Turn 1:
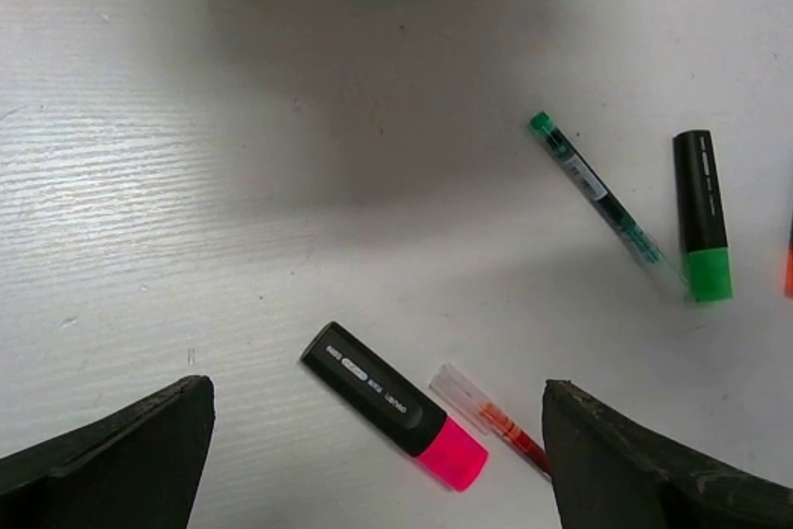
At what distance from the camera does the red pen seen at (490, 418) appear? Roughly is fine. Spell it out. thirty-one centimetres
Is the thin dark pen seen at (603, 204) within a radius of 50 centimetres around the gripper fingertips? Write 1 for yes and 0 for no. 1
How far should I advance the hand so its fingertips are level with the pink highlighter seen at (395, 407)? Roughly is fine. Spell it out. six centimetres
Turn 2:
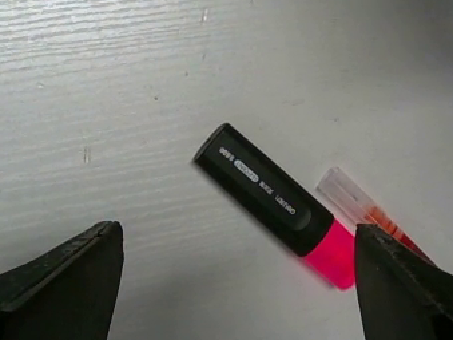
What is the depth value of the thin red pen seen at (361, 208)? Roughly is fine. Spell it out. twenty-eight centimetres
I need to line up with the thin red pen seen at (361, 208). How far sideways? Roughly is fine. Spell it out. six centimetres right
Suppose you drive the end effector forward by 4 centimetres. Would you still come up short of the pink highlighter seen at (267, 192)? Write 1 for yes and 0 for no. 1
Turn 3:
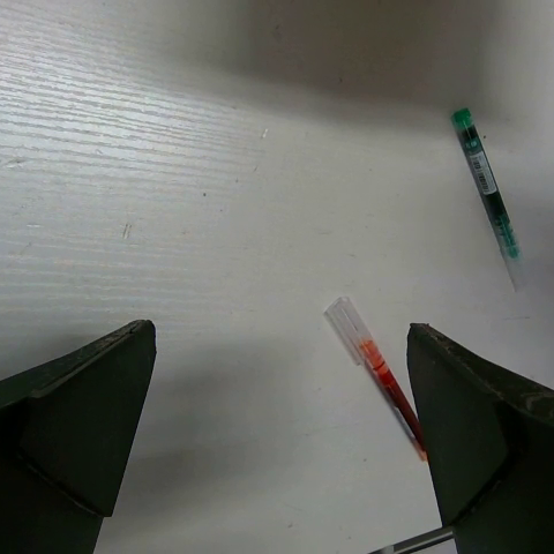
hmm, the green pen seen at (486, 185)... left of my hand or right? right
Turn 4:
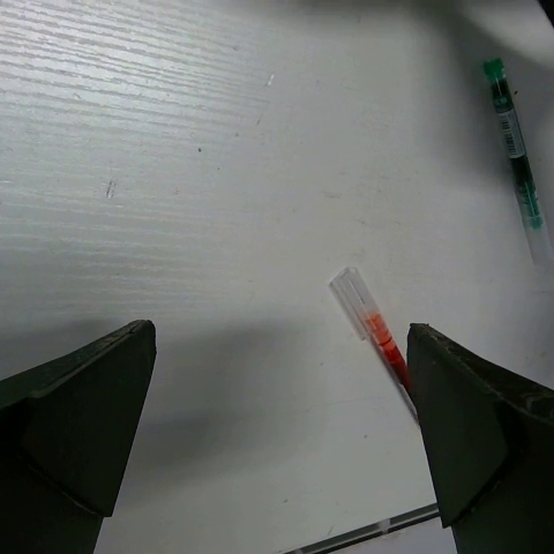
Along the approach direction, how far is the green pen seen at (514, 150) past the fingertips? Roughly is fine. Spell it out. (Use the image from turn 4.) fifteen centimetres
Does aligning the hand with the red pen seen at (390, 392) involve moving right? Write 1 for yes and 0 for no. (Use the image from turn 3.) 1
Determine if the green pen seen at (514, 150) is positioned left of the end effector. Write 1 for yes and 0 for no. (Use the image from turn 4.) 0
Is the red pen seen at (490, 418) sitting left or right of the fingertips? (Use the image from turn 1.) right
